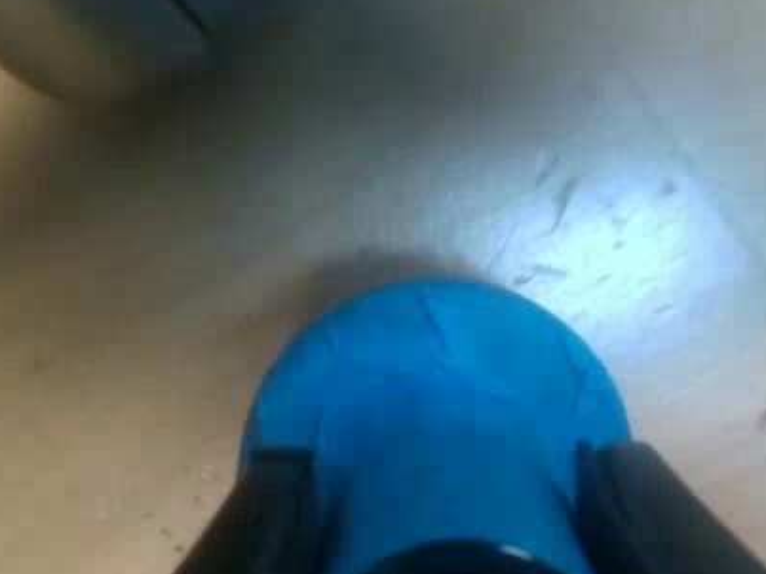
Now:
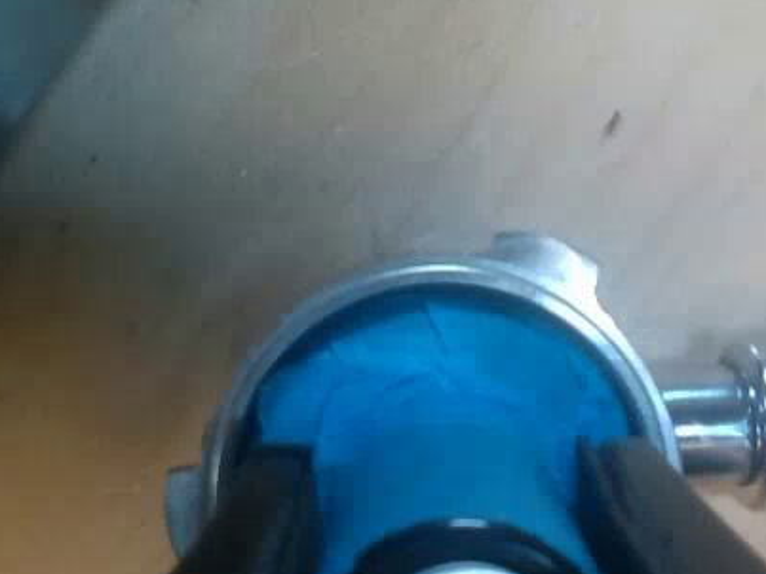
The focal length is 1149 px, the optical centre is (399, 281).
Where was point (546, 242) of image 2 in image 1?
out of view
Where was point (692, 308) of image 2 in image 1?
out of view
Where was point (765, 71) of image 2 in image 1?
out of view
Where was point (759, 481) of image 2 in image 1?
out of view
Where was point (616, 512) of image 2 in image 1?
on the gripper
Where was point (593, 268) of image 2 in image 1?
out of view
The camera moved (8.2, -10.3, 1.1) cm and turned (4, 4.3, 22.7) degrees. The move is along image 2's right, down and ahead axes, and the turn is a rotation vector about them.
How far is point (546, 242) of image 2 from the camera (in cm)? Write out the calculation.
In image 1: out of view, so can't triangulate
Depth ≈ 15.1 cm
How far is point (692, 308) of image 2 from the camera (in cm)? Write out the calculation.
In image 1: out of view, so can't triangulate
Depth ≈ 18.0 cm
